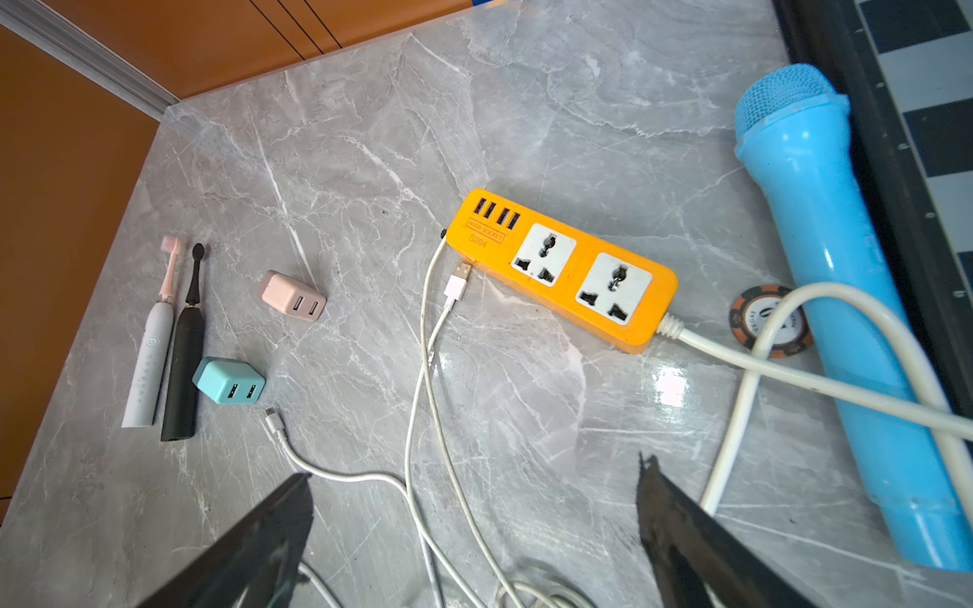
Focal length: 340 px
The remaining forward travel before the fingers are even with the blue microphone is 143 millimetres.
Along its own axes, the gripper should go toward the blue microphone by 168 millimetres right and 89 millimetres up.
From the hand's current position, the orange power strip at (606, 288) is to the right.
The orange power strip lies ahead of the gripper tips, along the gripper axis, by 129 millimetres.
